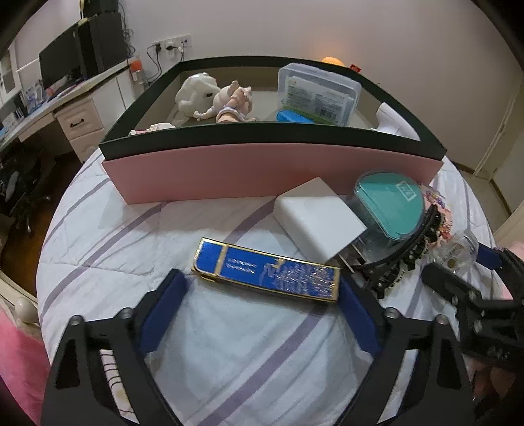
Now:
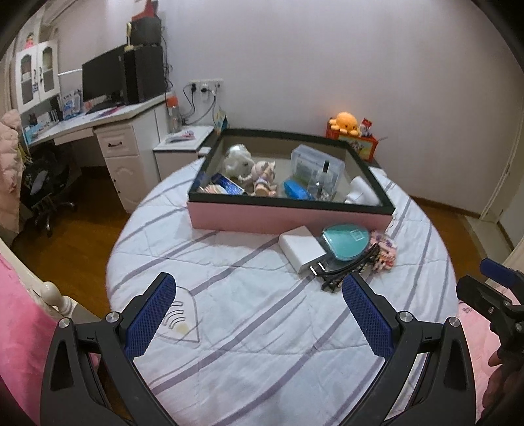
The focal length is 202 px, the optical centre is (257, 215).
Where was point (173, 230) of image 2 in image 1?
[98, 214]
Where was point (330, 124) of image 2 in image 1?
hidden
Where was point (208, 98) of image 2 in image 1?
[175, 55]
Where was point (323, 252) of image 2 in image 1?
[361, 226]
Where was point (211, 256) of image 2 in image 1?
[153, 256]
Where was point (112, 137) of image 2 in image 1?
[74, 116]
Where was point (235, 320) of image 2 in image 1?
[207, 386]
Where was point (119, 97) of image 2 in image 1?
[79, 75]
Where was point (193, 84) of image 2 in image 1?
[158, 44]
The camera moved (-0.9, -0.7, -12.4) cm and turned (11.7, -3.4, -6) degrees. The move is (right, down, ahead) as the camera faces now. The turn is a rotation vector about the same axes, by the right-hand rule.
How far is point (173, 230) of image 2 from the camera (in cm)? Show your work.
In image 1: (98, 214)
Lens distortion: too large to triangulate
Depth by eye ≈ 25.9 cm
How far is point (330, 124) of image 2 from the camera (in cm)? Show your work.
In image 1: hidden, so can't triangulate
Depth by eye ≈ 115.0 cm
